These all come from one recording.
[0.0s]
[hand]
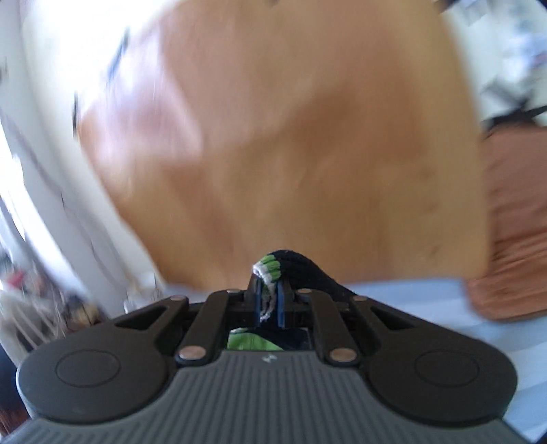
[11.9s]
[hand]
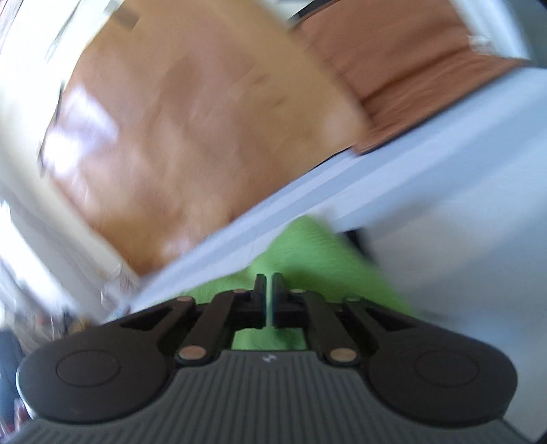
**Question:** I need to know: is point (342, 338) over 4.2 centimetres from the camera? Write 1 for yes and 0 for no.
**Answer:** 1

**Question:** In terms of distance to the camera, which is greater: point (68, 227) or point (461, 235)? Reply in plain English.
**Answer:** Of point (68, 227) and point (461, 235), the more remote from the camera is point (68, 227).

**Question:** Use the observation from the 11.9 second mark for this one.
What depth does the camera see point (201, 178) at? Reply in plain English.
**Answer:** Measured from the camera, point (201, 178) is 49.4 centimetres away.

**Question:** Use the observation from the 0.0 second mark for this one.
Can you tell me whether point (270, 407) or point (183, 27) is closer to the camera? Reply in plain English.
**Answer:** Between point (183, 27) and point (270, 407), the nearer to the camera turns out to be point (270, 407).

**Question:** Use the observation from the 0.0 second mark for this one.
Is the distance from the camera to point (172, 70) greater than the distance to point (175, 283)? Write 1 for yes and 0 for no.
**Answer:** 0

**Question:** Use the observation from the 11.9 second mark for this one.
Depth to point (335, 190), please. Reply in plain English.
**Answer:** Point (335, 190) is at a depth of 33.0 centimetres.

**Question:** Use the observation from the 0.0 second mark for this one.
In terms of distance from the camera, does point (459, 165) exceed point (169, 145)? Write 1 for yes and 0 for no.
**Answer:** 0

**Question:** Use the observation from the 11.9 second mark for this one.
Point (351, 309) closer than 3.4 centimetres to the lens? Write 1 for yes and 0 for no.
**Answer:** 0

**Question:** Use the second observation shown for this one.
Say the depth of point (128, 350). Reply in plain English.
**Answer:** Looking through the camera, point (128, 350) is about 5.3 centimetres away.

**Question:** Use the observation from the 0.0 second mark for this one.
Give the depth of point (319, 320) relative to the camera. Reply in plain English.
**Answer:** The camera is separated from point (319, 320) by 7.4 centimetres.

